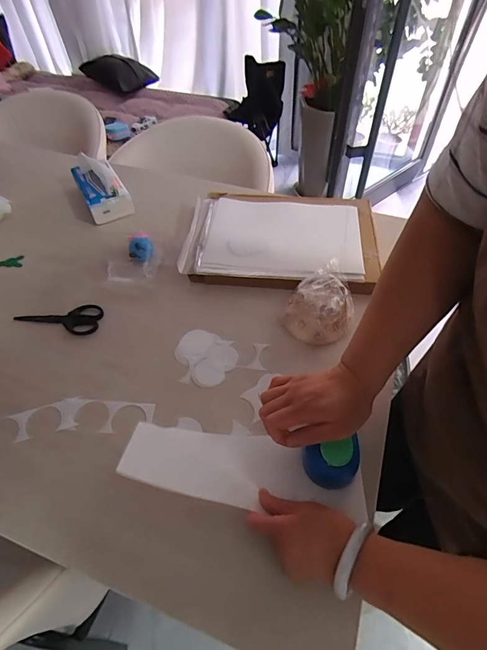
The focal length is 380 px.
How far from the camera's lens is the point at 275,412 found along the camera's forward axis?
0.43 meters

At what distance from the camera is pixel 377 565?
0.35m

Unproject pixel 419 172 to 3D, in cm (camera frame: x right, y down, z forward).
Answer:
(89.4, -77.4, 191.5)

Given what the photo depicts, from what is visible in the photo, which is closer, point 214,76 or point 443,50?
point 443,50

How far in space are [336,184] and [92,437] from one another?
1420 mm

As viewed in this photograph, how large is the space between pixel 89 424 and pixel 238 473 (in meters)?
0.22

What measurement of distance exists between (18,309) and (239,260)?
404 mm

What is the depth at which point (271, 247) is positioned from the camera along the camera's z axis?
2.383ft

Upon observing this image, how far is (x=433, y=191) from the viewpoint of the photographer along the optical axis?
37.5 cm

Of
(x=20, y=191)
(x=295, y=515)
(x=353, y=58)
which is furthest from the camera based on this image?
(x=353, y=58)

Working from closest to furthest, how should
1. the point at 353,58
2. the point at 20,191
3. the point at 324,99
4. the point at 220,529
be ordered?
the point at 220,529
the point at 20,191
the point at 353,58
the point at 324,99

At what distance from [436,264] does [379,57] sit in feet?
5.04

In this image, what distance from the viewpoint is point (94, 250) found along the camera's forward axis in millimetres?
743

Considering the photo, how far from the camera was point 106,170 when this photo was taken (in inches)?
30.68

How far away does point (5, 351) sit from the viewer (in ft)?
2.02

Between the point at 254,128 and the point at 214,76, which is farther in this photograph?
the point at 214,76

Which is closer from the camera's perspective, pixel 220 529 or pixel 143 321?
pixel 220 529

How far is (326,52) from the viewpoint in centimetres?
155.2

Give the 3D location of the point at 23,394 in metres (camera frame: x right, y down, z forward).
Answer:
(-0.328, 0.104, 0.563)

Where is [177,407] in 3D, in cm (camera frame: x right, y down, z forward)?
(-9.5, 11.9, 54.4)

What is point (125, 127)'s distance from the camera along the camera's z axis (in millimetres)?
1714

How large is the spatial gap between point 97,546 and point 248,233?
564 mm

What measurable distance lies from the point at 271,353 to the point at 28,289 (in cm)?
47.3
